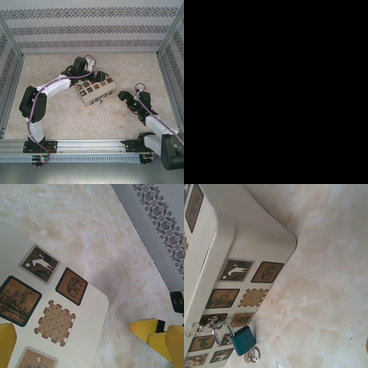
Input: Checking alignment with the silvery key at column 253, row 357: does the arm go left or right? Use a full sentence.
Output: Compared with the jaws, the silvery key at column 253, row 357 is off to the left.
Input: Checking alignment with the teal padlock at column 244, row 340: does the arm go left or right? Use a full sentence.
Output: Compared with the jaws, the teal padlock at column 244, row 340 is off to the left.
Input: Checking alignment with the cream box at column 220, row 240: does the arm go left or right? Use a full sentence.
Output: Compared with the jaws, the cream box at column 220, row 240 is off to the left.
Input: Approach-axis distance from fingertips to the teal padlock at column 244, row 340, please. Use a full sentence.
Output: Depth-wise, along the approach, the teal padlock at column 244, row 340 lies in front of the fingers by 90 mm.
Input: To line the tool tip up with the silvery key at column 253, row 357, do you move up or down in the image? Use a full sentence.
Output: As shown by the wrist cam, the gripper reaches the silvery key at column 253, row 357 in aim by moving down.
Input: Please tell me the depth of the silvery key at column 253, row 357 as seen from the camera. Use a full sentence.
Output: The camera depth at the silvery key at column 253, row 357 is 231 mm.
